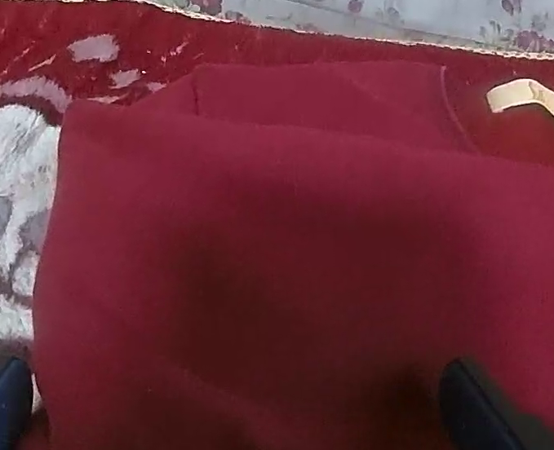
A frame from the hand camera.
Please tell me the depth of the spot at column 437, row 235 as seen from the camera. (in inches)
5 inches.
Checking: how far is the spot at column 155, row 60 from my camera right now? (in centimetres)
26 centimetres.
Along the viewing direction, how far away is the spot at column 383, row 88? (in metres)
0.21 metres.
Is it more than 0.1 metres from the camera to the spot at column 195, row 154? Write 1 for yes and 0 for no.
1
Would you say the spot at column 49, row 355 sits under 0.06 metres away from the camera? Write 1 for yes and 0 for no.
0
